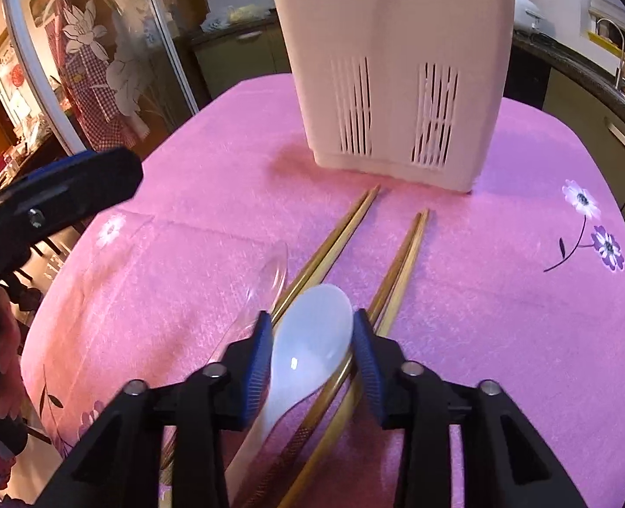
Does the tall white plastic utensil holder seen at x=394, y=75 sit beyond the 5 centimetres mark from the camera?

Yes.

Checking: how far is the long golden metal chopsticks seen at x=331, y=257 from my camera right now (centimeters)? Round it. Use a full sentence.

The range from the camera to the long golden metal chopsticks seen at x=331, y=257 is 16 centimetres.

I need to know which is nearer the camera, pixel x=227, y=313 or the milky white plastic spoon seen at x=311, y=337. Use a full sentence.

Between pixel x=227, y=313 and the milky white plastic spoon seen at x=311, y=337, the one more in the foreground is the milky white plastic spoon seen at x=311, y=337.

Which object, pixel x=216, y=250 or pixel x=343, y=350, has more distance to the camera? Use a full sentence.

As for pixel x=216, y=250 and pixel x=343, y=350, the farther away is pixel x=216, y=250.

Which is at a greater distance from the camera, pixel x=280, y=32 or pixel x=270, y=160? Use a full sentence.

Seen from the camera, of pixel x=280, y=32 and pixel x=270, y=160 the further one is pixel x=280, y=32.

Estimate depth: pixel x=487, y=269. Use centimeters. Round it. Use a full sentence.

From the look of it, pixel x=487, y=269 is 14 centimetres from the camera.

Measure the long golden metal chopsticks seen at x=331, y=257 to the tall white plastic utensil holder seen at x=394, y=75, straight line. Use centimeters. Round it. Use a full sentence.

The actual distance between the long golden metal chopsticks seen at x=331, y=257 and the tall white plastic utensil holder seen at x=394, y=75 is close to 12 centimetres.

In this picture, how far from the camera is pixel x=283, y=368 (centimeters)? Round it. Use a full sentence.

The camera depth at pixel x=283, y=368 is 12 centimetres.

